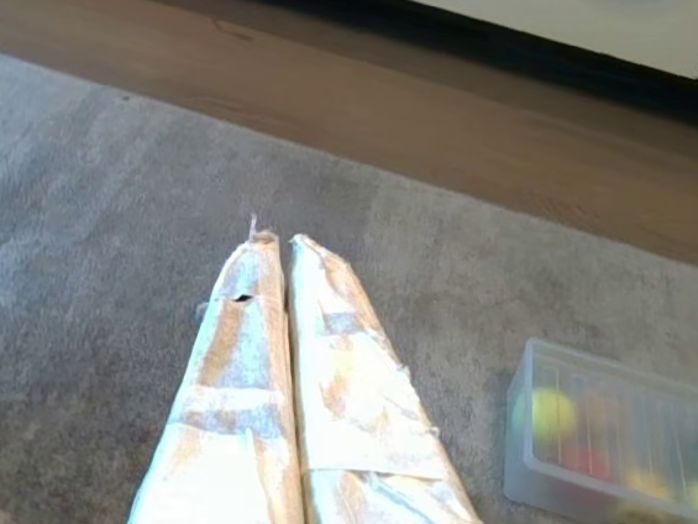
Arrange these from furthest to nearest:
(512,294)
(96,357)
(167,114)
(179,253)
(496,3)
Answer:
1. (496,3)
2. (167,114)
3. (512,294)
4. (179,253)
5. (96,357)

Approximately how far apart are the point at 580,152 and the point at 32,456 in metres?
1.064

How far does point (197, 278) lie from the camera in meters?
1.011

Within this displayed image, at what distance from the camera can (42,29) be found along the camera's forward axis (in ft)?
4.480

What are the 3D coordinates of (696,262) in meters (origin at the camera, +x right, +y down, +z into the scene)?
(0.512, 0.004, 1.322)

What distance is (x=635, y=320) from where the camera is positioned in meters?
1.180

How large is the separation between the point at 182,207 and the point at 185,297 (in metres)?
0.177

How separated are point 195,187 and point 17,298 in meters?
0.330

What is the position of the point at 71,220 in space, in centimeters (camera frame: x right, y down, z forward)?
(-37.9, -5.7, 103.9)

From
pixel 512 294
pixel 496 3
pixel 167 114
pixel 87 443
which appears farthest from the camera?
pixel 496 3

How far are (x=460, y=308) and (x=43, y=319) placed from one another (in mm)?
544

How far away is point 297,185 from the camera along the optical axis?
1209 millimetres

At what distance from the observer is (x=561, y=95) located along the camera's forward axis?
5.236 feet

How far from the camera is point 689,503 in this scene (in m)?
0.909

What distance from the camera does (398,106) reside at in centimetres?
144.0

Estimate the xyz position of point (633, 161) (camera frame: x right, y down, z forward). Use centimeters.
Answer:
(47.3, -17.0, 149.1)

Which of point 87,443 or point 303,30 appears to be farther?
point 303,30

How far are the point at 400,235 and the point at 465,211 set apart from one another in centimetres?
13.0

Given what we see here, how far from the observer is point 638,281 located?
4.085 ft

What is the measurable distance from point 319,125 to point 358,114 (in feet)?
0.271

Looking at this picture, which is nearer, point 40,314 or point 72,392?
point 72,392

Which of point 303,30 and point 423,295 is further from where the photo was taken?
point 303,30

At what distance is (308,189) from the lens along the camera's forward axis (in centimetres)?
121.0
